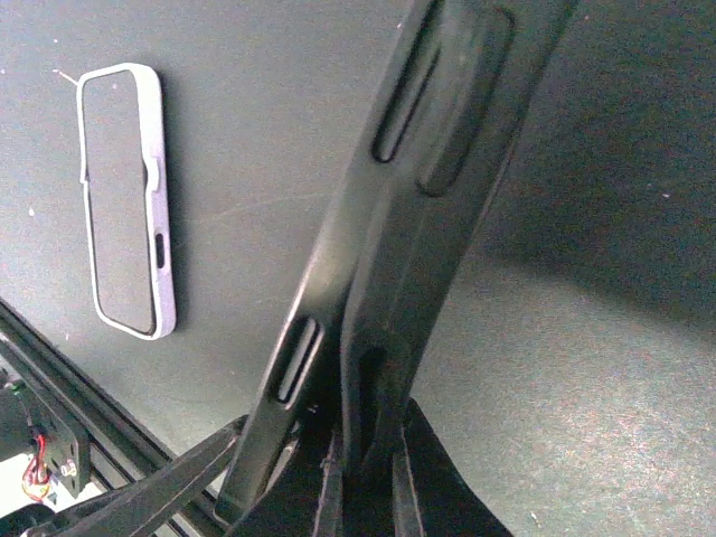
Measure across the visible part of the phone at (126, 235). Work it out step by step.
Physical size ≈ 15.2 cm
Edges: (116, 64), (133, 335)
Apparent size = √((133 - 116)² + (335 - 64)²) = 272 px
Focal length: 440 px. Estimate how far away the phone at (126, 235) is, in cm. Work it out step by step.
Distance from the camera = focal length · physical size / apparent size = 440 · 15.2 / 272 = 24.6 cm
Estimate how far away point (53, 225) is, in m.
0.34
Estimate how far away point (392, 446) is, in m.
0.07
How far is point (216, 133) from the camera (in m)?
0.21
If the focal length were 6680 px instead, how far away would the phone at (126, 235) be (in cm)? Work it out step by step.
Distance from the camera = focal length · physical size / apparent size = 6680 · 15.2 / 272 = 373.3 cm
